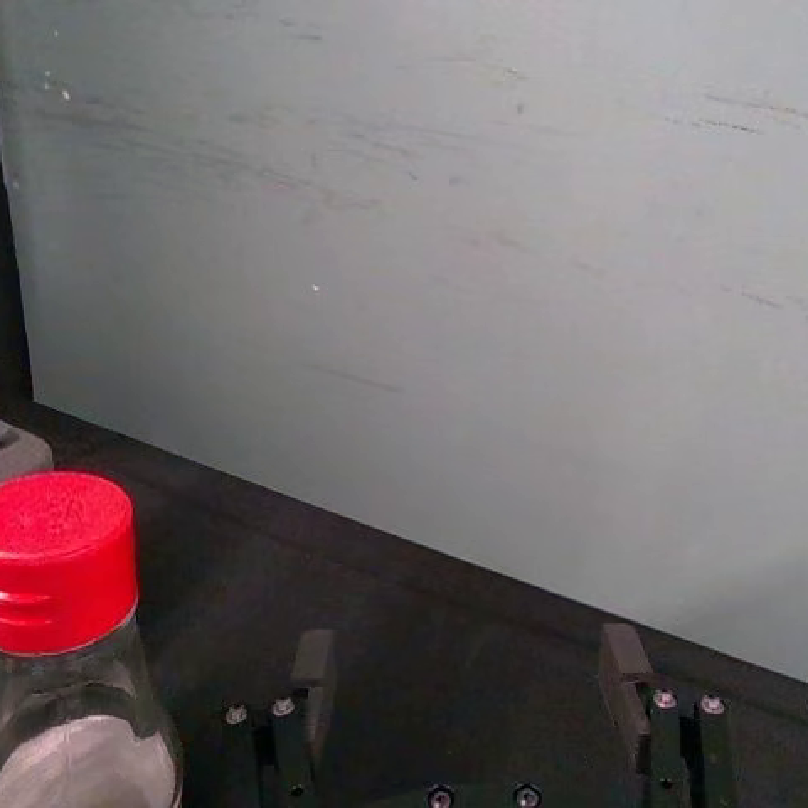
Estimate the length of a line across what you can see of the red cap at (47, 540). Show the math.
True size ≈ 3.4 cm
Opposite edges: (39, 475), (61, 652)
Apparent size = √((61 − 39)² + (652 − 475)²) = 178 px
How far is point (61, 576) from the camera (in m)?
0.114
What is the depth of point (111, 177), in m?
0.742
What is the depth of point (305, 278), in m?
0.712
